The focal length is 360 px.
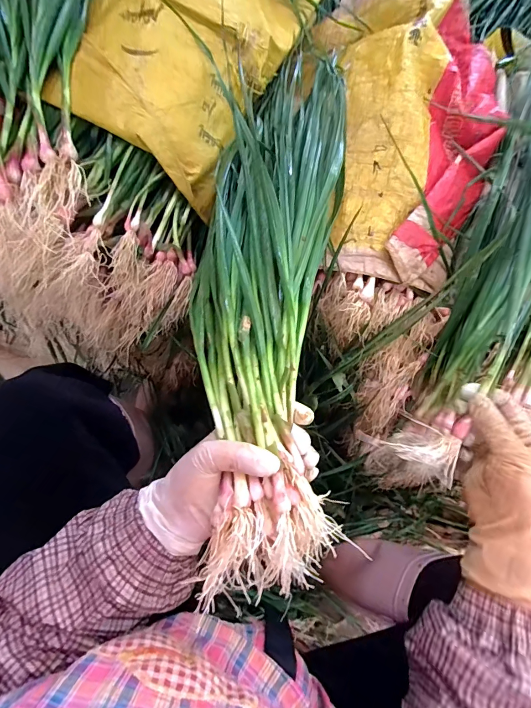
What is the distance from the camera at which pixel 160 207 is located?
452 mm

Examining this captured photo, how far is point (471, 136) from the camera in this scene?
0.483 meters

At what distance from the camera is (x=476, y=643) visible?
288 millimetres

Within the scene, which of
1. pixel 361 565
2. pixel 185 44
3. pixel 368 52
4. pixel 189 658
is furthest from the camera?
pixel 361 565

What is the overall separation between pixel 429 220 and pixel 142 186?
0.348m

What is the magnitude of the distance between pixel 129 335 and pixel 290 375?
26.0cm

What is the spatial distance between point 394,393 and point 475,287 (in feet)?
0.537

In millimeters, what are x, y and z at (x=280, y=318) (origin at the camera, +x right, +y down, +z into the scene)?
(14, -34, 342)

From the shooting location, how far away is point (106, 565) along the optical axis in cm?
28.1

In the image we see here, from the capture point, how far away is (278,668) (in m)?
0.326

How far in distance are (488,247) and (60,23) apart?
57.7 centimetres

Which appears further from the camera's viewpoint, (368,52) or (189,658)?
(368,52)

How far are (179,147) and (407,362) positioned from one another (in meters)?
0.396

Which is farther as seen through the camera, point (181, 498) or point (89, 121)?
point (89, 121)

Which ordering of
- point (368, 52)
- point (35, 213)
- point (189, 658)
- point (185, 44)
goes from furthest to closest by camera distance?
point (368, 52) → point (185, 44) → point (35, 213) → point (189, 658)

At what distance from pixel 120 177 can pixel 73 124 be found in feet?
0.274

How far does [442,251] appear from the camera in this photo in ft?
1.488

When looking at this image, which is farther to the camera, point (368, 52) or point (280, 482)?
point (368, 52)

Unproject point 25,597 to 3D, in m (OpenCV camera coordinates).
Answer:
(-0.191, 0.194, 0.288)

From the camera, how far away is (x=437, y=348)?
463 millimetres

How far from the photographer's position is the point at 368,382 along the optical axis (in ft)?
1.614

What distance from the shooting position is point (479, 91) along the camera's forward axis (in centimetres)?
49.9

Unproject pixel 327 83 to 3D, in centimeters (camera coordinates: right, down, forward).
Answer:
(8.6, -37.2, 49.7)
